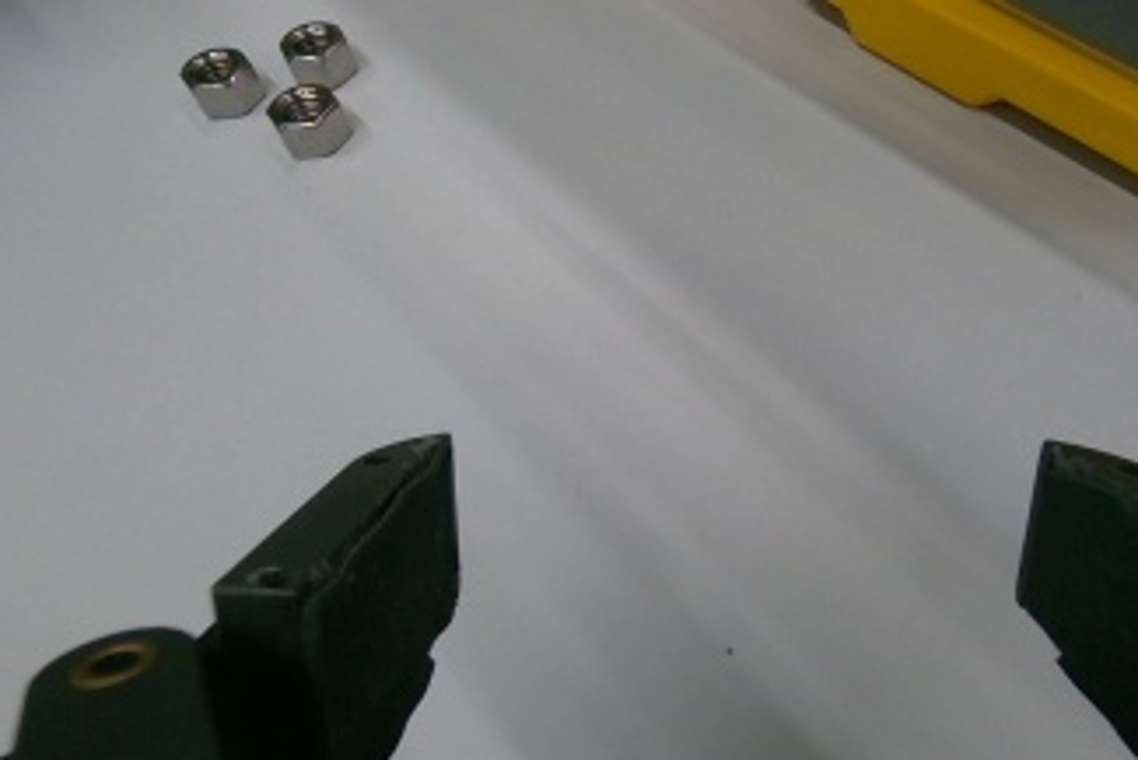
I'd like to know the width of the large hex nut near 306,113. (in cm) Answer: 2.1
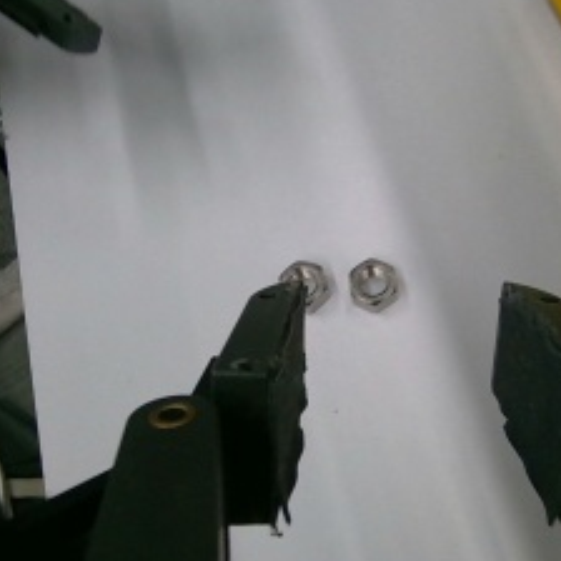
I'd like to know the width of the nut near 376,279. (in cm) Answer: 2.2
